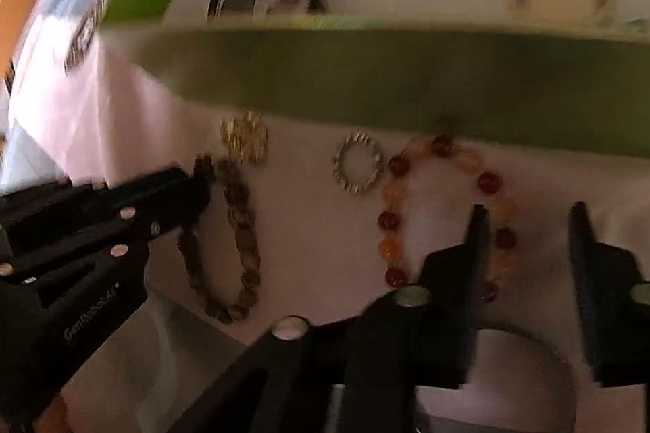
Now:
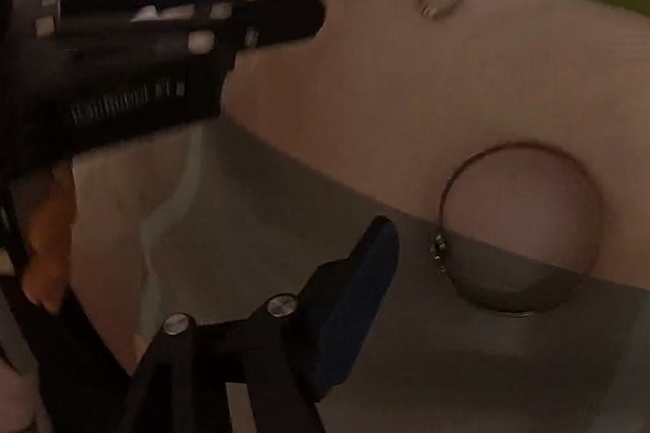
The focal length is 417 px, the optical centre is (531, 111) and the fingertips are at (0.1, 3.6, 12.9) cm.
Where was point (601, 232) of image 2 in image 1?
[575, 395]
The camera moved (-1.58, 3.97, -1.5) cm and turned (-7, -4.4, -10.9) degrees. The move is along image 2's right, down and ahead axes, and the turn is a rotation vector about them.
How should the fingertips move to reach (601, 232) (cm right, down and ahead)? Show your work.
Match in image 1: (575, 395)
Lens distortion: too large to triangulate
Depth by eye ≈ 13.6 cm
Right of the camera ≈ 2.3 cm
Down from the camera ≈ 4.1 cm
From the fingertips = (right, down, depth) − fingertips = (2.3, 4.1, 13.6) − (0.1, 3.6, 12.9) = (2.2, 0.5, 0.7) cm
If I closed now, would that point be between the fingertips? maybe
